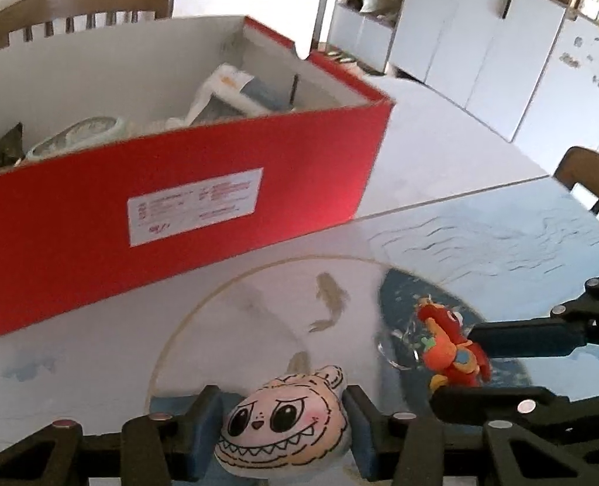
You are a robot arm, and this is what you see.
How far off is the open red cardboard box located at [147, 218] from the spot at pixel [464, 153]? About 39.6 centimetres.
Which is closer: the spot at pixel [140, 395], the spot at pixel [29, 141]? Pretty sure it's the spot at pixel [140, 395].
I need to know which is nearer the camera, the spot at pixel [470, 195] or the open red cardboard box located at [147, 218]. The open red cardboard box located at [147, 218], it seems.
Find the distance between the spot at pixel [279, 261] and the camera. It's roughly 30.1 centimetres from the lens.
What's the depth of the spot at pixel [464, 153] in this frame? The camera is 49.3 centimetres from the spot at pixel [464, 153].
